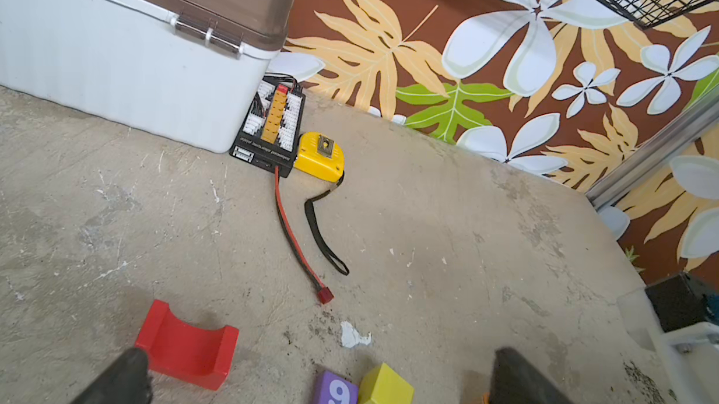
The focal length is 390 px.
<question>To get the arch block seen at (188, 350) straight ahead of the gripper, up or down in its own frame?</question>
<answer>Down.</answer>
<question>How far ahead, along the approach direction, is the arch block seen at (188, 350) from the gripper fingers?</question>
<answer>12 centimeters.</answer>
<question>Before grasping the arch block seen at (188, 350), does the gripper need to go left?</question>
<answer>Yes.</answer>
